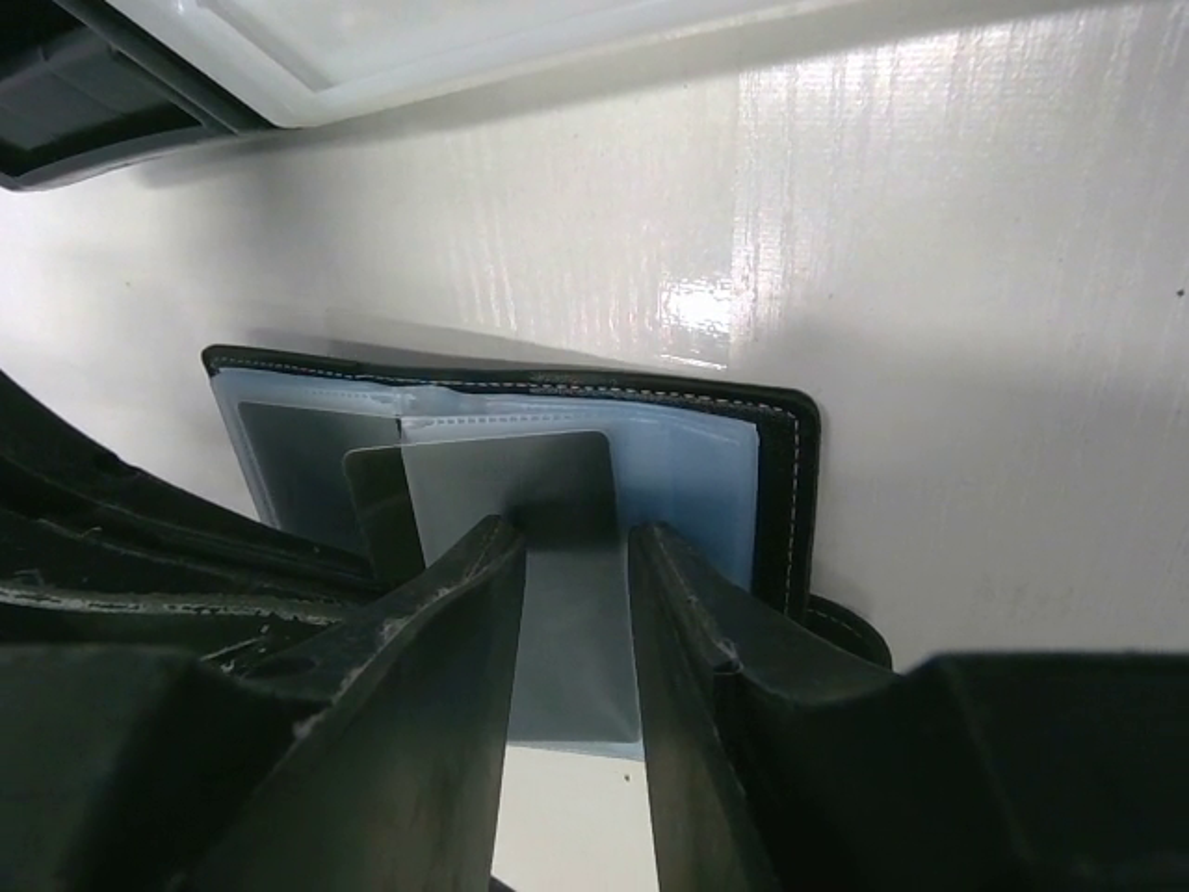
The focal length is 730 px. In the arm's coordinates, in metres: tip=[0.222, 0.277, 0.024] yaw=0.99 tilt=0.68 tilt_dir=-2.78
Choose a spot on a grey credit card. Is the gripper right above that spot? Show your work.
Grey credit card: at (550, 482)
Spot straight below the gripper: (594, 517)
Error right in the picture: about -0.010 m
Error up in the picture: about 0.006 m
Picture right, in the arm's axes = (cos(yaw), sin(yaw)) = (cos(0.99), sin(0.99)) = (0.549, 0.836)
Picture up, in the arm's axes = (-sin(yaw), cos(yaw)) = (-0.836, 0.549)
Move = error right * picture right + error up * picture up = -0.010 * (0.549, 0.836) + 0.006 * (-0.836, 0.549) = (-0.011, -0.005) m
New position = tip + move = (0.222, 0.277) + (-0.011, -0.005) = (0.211, 0.272) m
Length of the move = sqrt((-0.011)^2 + (-0.005)^2) = 0.012 m
Lined up (within 0.02 m)? 0.012 < 0.02, so yes
